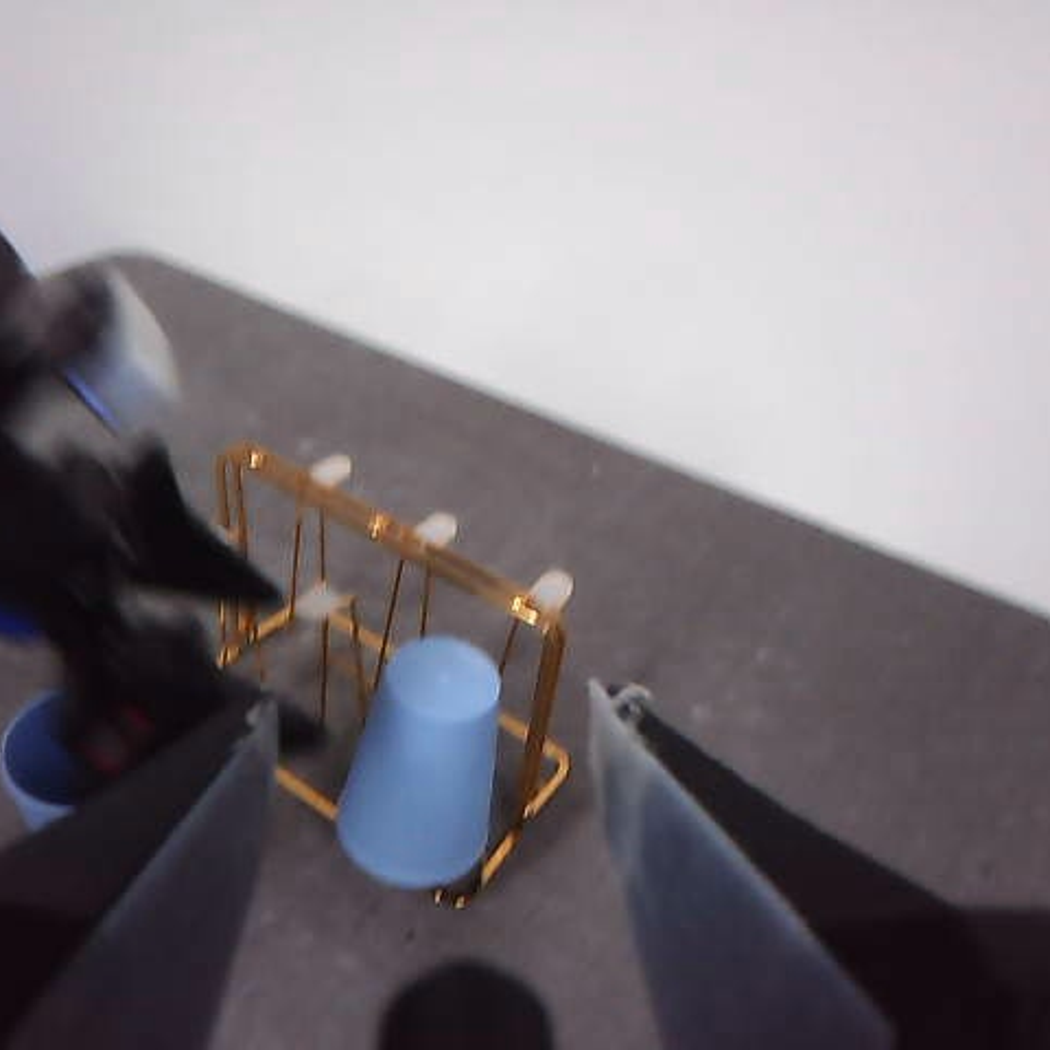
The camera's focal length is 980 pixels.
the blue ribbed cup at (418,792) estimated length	127 mm
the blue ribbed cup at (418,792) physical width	68 mm
